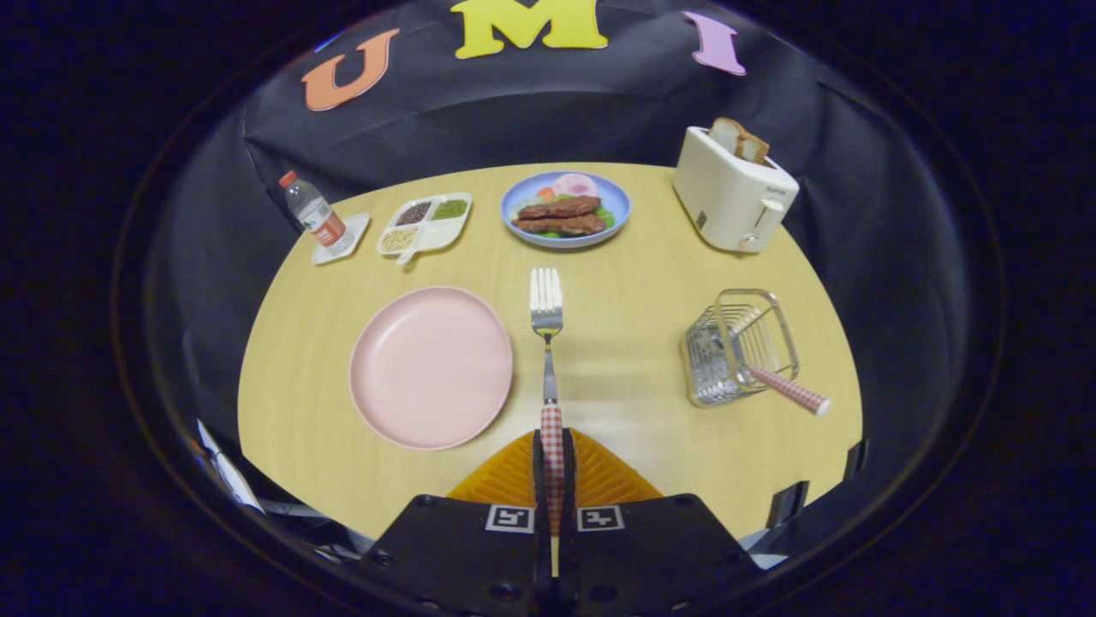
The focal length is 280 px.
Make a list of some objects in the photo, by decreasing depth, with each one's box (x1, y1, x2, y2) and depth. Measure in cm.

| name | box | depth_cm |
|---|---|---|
| blue bowl | [500, 171, 631, 249] | 42.7 |
| white divided dish | [377, 192, 473, 265] | 40.0 |
| pink plate | [348, 287, 513, 450] | 28.5 |
| white toaster | [672, 127, 799, 253] | 28.5 |

